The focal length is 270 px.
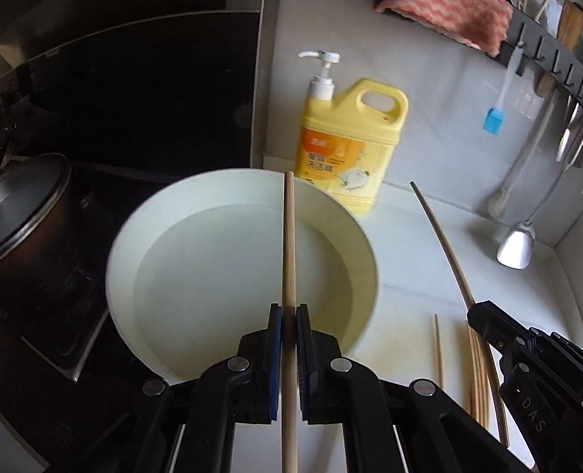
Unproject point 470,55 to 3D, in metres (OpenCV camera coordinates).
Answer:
(0.269, -0.276, 0.270)

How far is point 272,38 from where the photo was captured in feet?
1.038

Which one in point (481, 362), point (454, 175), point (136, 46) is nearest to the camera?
point (481, 362)

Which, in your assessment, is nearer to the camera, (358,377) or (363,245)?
(358,377)

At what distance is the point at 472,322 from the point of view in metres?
0.145

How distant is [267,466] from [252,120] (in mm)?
418

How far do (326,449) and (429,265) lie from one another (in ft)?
1.016

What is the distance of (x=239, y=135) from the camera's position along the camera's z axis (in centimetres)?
37.3

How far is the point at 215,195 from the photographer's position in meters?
0.367

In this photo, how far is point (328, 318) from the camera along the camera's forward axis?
28.5 cm

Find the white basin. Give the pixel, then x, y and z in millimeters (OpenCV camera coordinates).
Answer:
[126, 232], at (-186, -6, 263)

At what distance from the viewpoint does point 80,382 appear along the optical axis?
202 mm

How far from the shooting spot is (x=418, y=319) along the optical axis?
307 mm

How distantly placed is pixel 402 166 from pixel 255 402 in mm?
461

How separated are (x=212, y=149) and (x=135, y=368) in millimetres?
328

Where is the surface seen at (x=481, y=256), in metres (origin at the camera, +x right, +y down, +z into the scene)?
(0.362, 0.036, 0.422)

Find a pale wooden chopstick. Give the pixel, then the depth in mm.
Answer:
(289, 258), 150 mm

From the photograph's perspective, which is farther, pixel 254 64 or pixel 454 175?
pixel 454 175

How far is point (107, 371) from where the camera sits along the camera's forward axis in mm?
222
